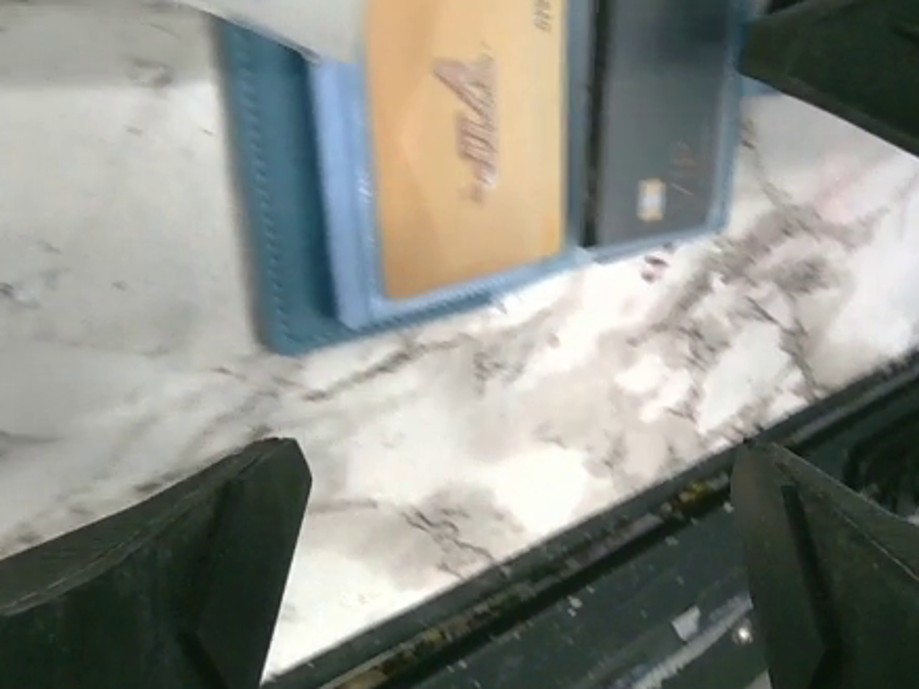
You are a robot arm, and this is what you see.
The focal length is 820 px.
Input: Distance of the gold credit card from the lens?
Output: Maybe 17.5 centimeters.
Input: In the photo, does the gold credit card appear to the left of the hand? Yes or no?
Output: yes
